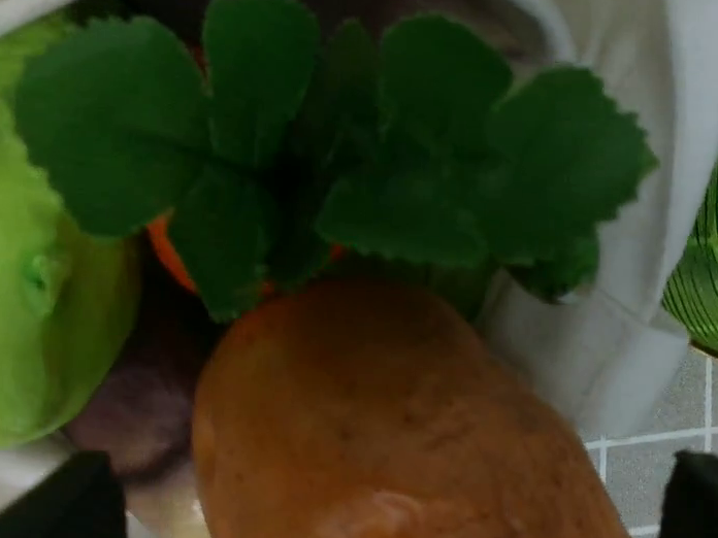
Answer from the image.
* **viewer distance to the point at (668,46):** 0.168 m
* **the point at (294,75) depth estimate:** 0.115 m
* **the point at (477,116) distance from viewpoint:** 0.116 m
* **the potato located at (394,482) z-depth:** 0.118 m
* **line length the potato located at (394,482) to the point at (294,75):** 0.053 m
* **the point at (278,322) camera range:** 0.146 m
